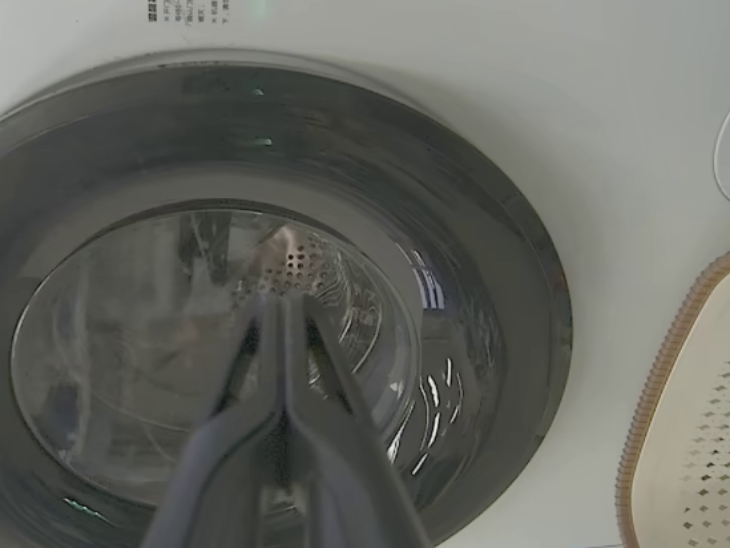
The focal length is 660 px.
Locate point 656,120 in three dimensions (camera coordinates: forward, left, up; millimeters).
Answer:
(412, -171, 92)

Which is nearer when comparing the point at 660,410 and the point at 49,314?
the point at 49,314

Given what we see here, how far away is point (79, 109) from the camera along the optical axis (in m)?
0.292

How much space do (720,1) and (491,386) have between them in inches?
10.37

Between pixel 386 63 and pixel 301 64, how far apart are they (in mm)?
48

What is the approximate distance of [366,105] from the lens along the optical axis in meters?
0.325

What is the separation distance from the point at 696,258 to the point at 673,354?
6.6cm

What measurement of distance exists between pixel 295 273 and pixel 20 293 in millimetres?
180

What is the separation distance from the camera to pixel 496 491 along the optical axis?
52.1 cm

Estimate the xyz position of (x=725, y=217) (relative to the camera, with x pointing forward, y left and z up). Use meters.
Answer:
(0.462, -0.231, 0.038)

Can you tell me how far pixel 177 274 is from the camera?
0.447m

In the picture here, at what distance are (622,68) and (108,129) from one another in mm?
287

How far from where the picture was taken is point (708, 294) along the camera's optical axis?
1.468 feet

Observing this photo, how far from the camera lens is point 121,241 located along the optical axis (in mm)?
402

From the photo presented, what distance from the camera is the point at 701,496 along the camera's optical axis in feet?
1.771

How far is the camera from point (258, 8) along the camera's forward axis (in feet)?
1.076

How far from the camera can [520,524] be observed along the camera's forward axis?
1.959 feet

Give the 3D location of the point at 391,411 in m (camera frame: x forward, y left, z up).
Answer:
(0.502, -0.018, -0.100)

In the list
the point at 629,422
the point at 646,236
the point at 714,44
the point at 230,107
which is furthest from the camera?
the point at 629,422

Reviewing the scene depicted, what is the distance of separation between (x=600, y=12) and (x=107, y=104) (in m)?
0.268

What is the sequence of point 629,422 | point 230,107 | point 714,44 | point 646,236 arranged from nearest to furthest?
point 230,107
point 714,44
point 646,236
point 629,422

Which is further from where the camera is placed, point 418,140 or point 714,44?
point 714,44

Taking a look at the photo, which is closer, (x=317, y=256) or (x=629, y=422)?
(x=317, y=256)
